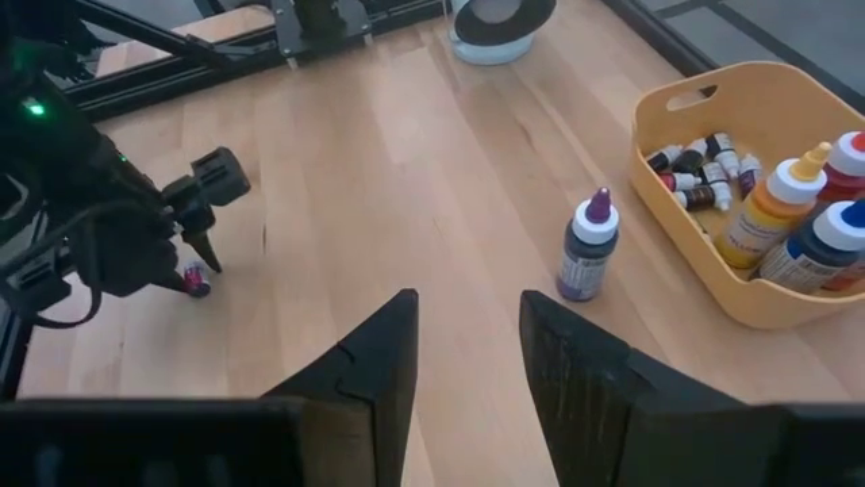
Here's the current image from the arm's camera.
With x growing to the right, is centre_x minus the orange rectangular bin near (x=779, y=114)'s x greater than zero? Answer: no
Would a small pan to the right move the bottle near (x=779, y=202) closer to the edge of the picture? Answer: no
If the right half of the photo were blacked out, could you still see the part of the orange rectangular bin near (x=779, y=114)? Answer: no
